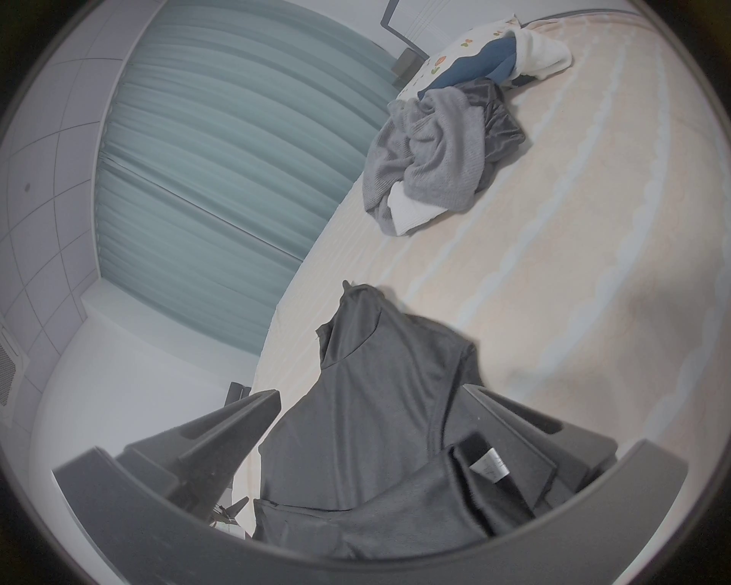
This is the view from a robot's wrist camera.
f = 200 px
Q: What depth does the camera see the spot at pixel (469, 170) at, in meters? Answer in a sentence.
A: Along the camera's viewing axis, the spot at pixel (469, 170) is 0.18 meters out.
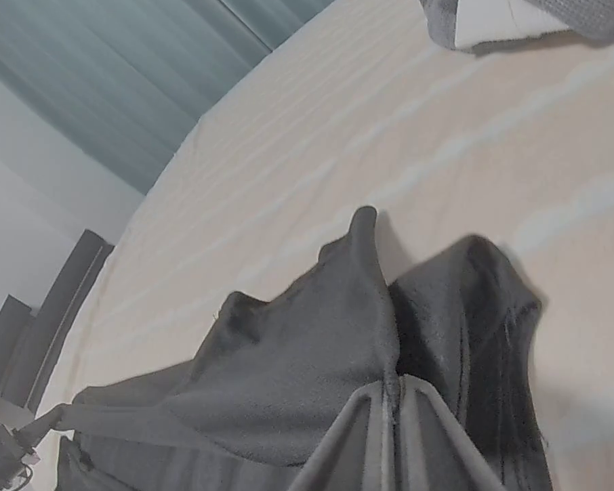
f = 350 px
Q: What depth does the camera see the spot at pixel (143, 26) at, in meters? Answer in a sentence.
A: Along the camera's viewing axis, the spot at pixel (143, 26) is 1.52 meters out.
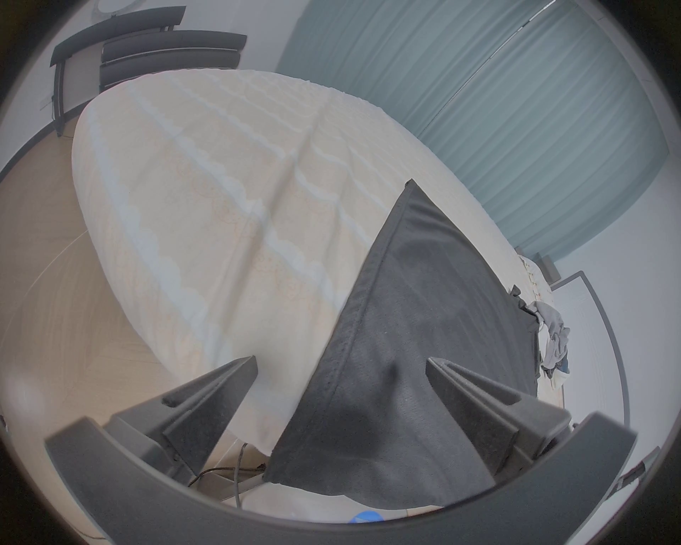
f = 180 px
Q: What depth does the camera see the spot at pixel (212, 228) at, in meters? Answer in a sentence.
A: Along the camera's viewing axis, the spot at pixel (212, 228) is 0.11 meters out.
